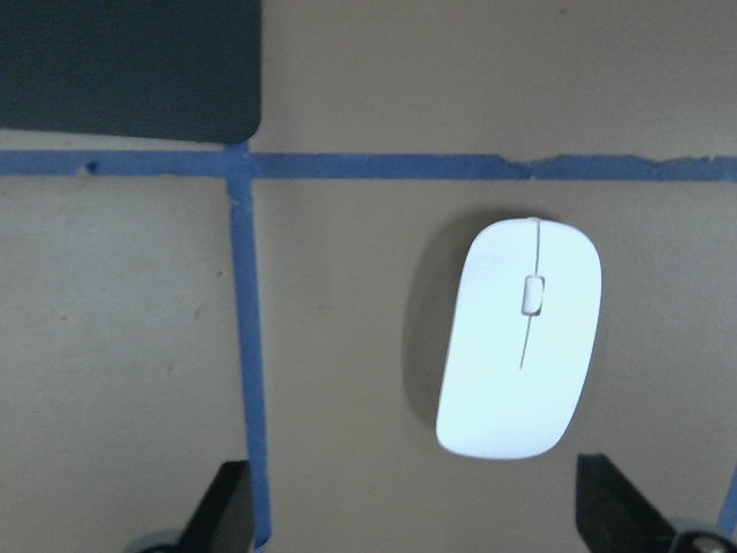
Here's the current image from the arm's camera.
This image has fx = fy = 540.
For the mouse located at (x=527, y=302), the width is 0.056 m.
The distance between the lens and the mouse located at (x=527, y=302) is 0.202 m.
